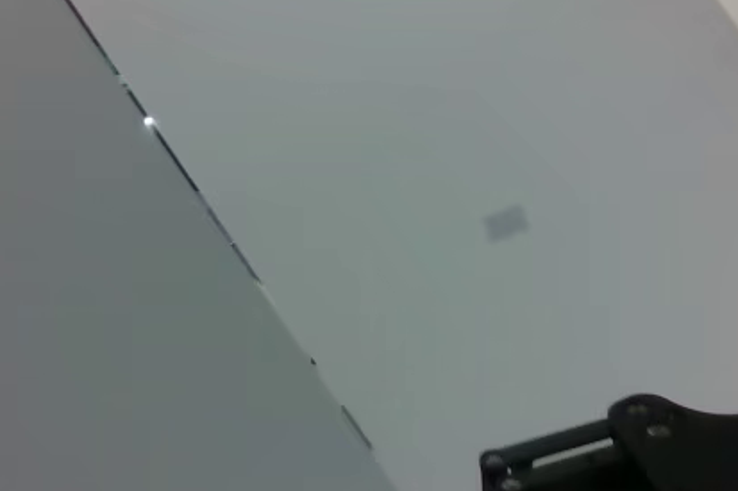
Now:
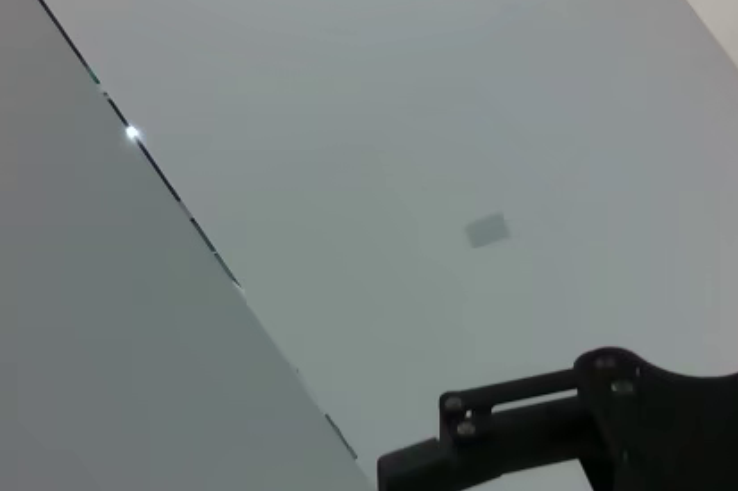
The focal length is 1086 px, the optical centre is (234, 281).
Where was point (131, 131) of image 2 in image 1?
[148, 120]
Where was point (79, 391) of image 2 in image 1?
[97, 381]
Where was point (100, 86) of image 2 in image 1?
[120, 77]
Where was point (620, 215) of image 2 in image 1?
[639, 209]
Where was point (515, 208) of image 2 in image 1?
[533, 201]
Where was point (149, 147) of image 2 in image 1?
[166, 135]
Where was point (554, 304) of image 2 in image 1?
[572, 298]
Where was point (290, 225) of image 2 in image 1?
[307, 218]
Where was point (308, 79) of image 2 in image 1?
[326, 72]
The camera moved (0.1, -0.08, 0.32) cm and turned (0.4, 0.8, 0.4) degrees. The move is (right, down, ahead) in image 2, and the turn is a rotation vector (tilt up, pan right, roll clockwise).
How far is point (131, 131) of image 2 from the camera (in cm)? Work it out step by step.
Match in image 1: (148, 120)
Lens distortion: small
Corrected for the turn = (148, 120) rotated by (-0.4, -0.8, -0.4) degrees = (132, 128)
Disparity in y = 128 - 131 = -3 px, too small to triangulate
Depth by eye ≈ 90.9 cm
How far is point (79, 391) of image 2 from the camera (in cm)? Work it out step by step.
Match in image 1: (97, 381)
Lens distortion: small
Corrected for the turn = (97, 381) rotated by (-0.4, -0.8, -0.4) degrees = (82, 390)
Disparity in x = 82 - 79 = 3 px, too small to triangulate
Depth by eye ≈ 69.0 cm
